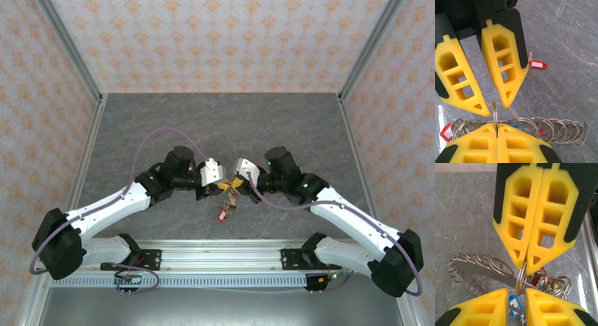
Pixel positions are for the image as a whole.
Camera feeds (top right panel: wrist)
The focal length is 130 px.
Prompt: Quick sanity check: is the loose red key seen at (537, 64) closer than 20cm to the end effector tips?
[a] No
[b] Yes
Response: a

